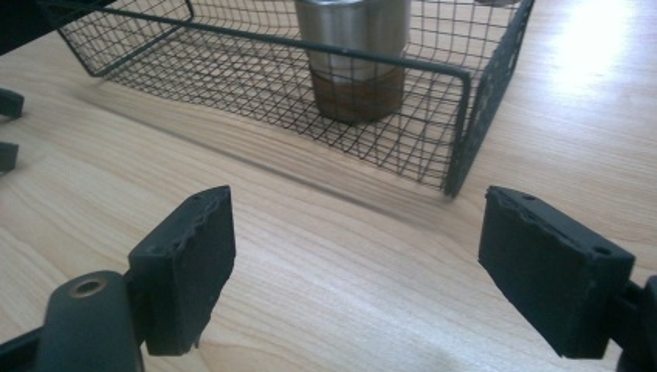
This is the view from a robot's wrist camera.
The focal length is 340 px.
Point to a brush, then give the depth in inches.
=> No brush in view, so I can't say.
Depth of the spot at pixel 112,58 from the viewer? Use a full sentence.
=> The z-distance from the camera to the spot at pixel 112,58 is 15.1 inches.
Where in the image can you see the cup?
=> 355,25
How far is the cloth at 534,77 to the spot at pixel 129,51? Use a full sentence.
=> I can't find the cloth in this picture.
